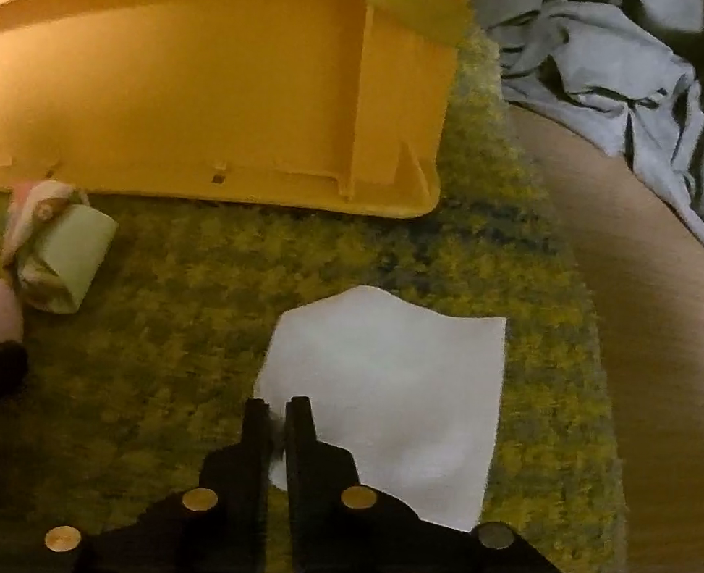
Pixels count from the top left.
Say the depth of the surface at x=553, y=359. Report lengths in millimeters. Just the number.
164
Where along the depth axis is the surface at x=397, y=80, counting from the camera in millimeters? Just the number.
152
Can you tell me whether the surface at x=464, y=504 or the surface at x=529, y=312 is closer to the camera?
surface at x=464, y=504
